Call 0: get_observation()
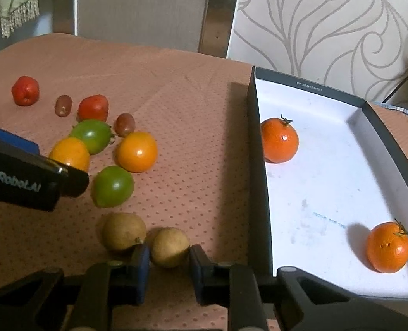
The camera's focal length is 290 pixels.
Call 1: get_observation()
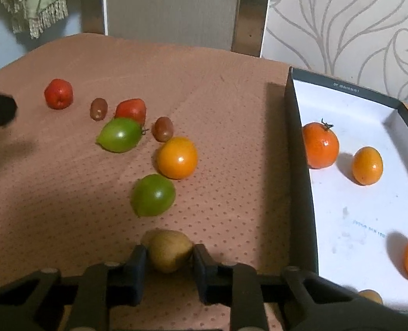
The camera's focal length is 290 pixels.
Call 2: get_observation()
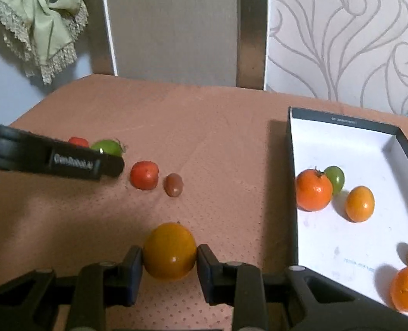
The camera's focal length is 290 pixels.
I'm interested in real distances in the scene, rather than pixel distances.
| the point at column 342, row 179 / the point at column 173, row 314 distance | 8.3 in |
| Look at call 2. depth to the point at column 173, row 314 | 7.4 in |
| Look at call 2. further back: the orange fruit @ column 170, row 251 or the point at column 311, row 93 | the point at column 311, row 93 |
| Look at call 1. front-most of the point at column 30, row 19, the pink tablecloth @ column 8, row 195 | the pink tablecloth @ column 8, row 195 |
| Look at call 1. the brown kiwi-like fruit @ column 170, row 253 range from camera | 5.5 in |
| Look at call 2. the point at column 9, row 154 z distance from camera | 4.5 in |
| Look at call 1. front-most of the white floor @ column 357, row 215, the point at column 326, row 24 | the white floor @ column 357, row 215 |
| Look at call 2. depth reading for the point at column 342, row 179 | 11.0 in |
